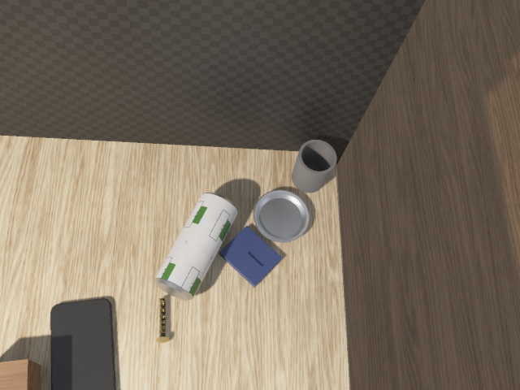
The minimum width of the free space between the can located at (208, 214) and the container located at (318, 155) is 9.7cm.
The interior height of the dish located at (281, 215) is 0.9cm.
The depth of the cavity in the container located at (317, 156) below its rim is 6.1cm.
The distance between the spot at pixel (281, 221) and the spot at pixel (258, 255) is 6.1cm.
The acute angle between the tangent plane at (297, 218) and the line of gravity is 88 deg.
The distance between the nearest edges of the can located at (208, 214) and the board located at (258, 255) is 0.6cm.
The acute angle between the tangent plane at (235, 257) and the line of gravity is 90 deg.
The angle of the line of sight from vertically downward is 24 deg.
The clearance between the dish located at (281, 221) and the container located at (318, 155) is 1.3cm.
